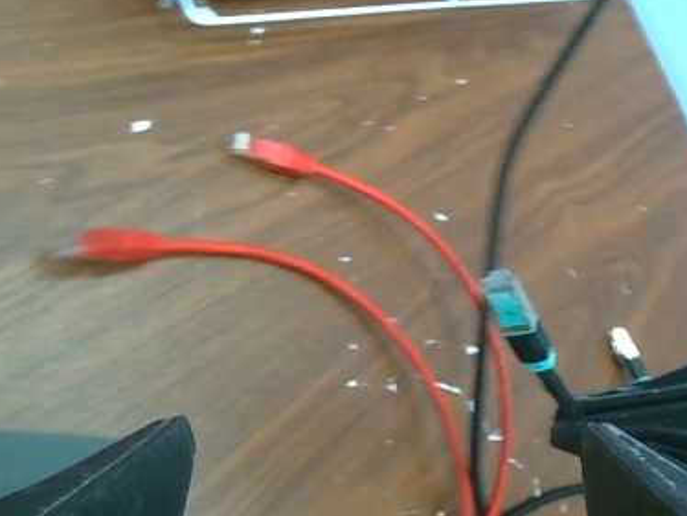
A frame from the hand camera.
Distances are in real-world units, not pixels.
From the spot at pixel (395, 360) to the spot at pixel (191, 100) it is 16.9 centimetres.
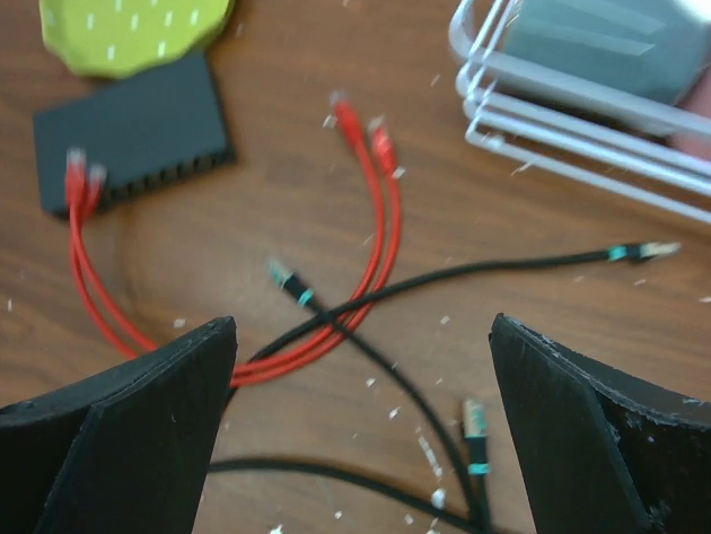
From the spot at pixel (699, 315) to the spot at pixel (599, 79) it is 16.9 centimetres.
